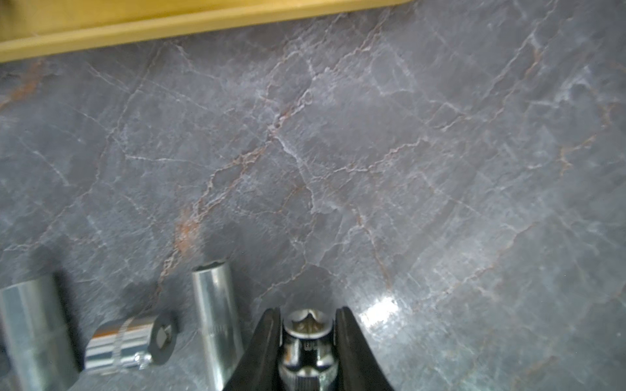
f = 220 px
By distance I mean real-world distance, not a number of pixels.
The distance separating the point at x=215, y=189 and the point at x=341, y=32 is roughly 96 mm.
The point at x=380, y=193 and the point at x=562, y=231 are 98 mm apart.
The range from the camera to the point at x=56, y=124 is 104 mm.
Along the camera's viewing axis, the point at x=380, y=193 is 109 mm out.
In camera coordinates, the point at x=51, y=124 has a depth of 104 mm.
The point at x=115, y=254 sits 105 mm from the camera.
